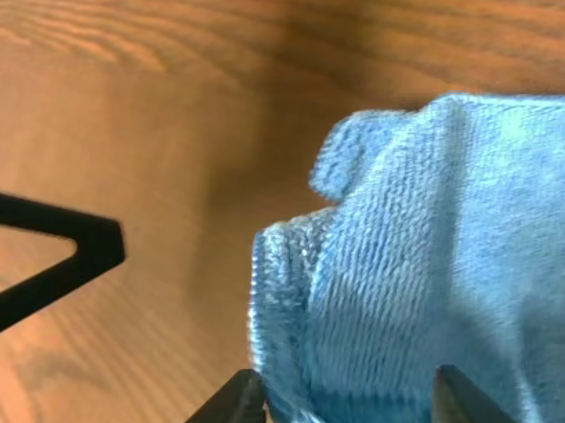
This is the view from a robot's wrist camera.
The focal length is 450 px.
<question>Report the horizontal and vertical correction that brings the gripper in line with the blue cloth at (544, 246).</question>
<answer>0.060 m right; 0.014 m up</answer>
<question>After a 0.02 m push forward along its pointing axis, is the end effector still shy of the blue cloth?</question>
<answer>yes</answer>
